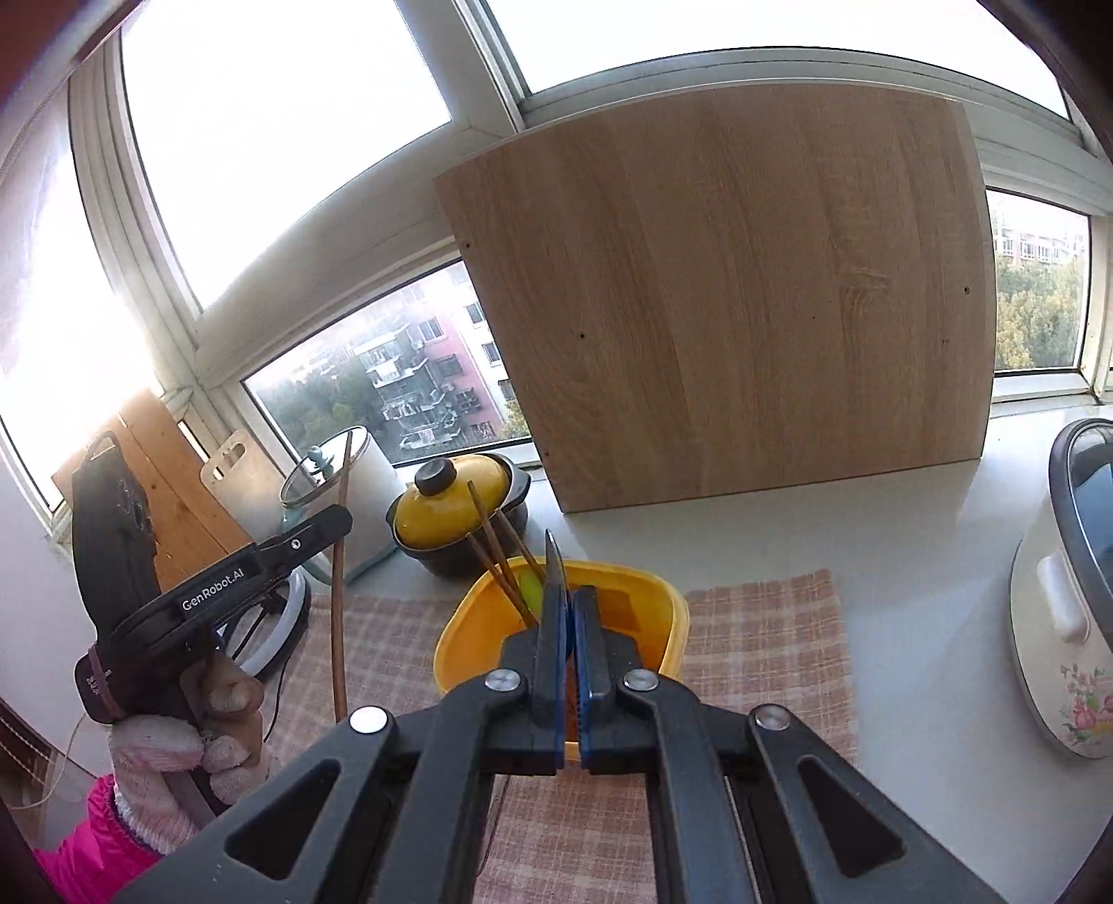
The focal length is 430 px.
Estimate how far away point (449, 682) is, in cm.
23.6
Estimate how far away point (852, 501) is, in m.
0.38
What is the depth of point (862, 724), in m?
0.22
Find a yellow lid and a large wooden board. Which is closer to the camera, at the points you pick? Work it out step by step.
Yellow lid: at (435, 513), depth ≈ 45.4 cm
Large wooden board: at (743, 287), depth ≈ 32.5 cm
Comparison: 32.5 < 45.4
Closer: large wooden board
